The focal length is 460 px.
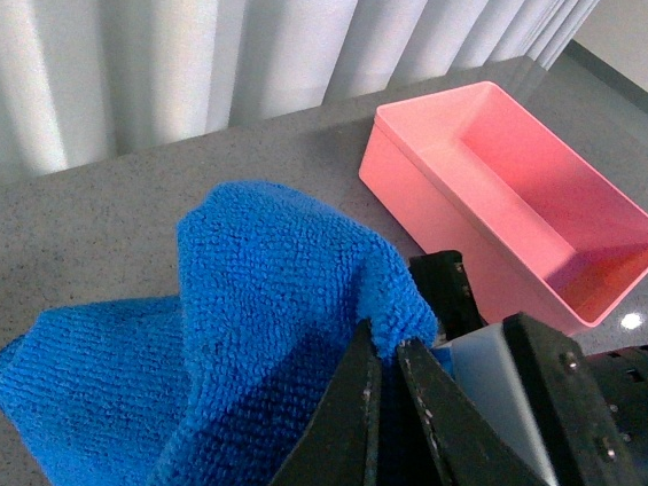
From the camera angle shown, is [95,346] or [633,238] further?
[633,238]

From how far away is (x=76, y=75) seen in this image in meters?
0.428

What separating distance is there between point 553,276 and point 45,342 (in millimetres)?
584

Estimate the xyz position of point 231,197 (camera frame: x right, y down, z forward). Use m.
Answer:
(-0.026, -0.013, 0.132)

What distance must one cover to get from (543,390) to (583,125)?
929 mm

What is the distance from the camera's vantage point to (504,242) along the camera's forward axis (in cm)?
43.5

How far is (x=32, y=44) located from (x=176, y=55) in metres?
0.138

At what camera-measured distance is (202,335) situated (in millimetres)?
108

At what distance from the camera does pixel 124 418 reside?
0.124m

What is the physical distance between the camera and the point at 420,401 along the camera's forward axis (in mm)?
73

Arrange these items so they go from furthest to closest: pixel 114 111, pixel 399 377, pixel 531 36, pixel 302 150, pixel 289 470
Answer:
1. pixel 531 36
2. pixel 302 150
3. pixel 114 111
4. pixel 399 377
5. pixel 289 470

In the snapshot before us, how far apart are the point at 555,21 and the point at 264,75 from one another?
28.19 inches

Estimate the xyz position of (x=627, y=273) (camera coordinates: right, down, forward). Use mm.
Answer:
(364, 36, 536)

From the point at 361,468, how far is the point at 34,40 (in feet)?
1.450

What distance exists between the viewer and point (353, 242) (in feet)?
0.377

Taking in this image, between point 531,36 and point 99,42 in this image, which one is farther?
point 531,36

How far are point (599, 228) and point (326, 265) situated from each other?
602mm

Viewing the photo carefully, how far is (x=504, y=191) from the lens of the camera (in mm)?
670

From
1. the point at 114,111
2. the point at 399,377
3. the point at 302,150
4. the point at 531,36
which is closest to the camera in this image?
the point at 399,377

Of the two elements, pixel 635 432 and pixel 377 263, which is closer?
pixel 377 263

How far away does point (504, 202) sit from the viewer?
656 millimetres

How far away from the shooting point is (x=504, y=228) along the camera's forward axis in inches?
24.36

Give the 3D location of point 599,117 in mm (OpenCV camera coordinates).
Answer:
(568, -259, 924)
